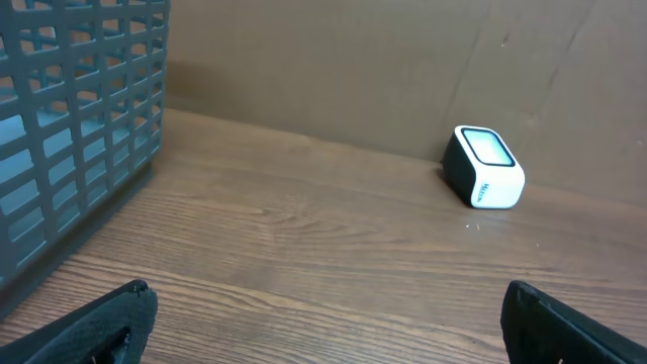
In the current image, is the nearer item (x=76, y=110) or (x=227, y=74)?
(x=76, y=110)

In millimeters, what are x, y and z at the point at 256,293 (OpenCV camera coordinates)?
(-61, 98, 288)

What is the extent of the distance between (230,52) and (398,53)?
290 mm

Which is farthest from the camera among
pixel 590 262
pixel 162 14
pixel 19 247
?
pixel 590 262

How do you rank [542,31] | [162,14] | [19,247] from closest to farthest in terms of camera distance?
1. [19,247]
2. [162,14]
3. [542,31]

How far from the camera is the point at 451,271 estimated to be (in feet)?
1.182

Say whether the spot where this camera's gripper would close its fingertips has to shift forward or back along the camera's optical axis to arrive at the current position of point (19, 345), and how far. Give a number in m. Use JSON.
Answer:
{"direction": "back", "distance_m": 0.036}

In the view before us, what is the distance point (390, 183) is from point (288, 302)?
0.278 m

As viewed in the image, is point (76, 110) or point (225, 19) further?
point (225, 19)

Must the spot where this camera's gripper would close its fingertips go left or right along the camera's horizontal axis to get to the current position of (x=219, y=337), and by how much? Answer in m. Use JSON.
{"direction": "left", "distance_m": 0.079}

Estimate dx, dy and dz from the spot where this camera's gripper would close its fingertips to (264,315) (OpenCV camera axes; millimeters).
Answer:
(-49, 76, 176)

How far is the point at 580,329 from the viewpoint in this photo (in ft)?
0.218

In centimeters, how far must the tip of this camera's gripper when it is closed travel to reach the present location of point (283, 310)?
20.0

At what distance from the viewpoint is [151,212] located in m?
0.353

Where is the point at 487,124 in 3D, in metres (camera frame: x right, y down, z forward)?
(0.292, -0.104, 0.586)

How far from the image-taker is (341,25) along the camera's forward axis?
20.97 inches

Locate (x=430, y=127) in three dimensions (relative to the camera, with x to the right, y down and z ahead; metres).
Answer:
(0.193, -0.101, 0.601)

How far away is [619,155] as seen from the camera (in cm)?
58.7

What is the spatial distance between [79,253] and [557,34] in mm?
683

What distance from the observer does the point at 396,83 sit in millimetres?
568

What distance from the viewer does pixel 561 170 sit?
613 millimetres

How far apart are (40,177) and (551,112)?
689 millimetres

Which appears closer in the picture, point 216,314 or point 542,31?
point 216,314

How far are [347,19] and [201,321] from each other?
478 mm

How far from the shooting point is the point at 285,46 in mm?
559

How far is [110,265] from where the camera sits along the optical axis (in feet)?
0.932

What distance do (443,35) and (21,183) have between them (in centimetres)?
54.8
